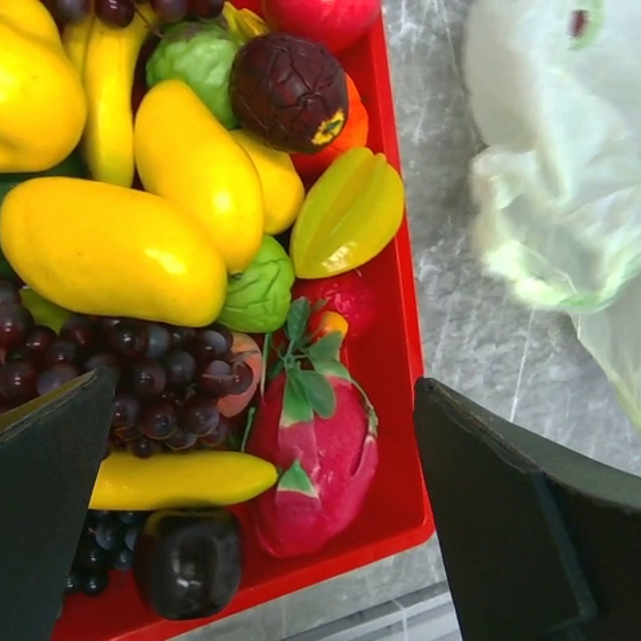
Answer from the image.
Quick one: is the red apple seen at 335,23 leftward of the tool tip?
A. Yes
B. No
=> B
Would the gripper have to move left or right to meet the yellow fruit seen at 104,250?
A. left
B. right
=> A
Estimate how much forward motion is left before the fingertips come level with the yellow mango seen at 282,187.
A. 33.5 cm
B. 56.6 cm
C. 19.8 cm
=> C
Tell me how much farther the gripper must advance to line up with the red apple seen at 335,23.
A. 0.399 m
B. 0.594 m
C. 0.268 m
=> C
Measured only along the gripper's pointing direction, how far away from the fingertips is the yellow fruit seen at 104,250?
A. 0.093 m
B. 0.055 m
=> A
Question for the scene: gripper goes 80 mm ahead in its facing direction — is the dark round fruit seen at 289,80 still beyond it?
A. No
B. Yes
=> B
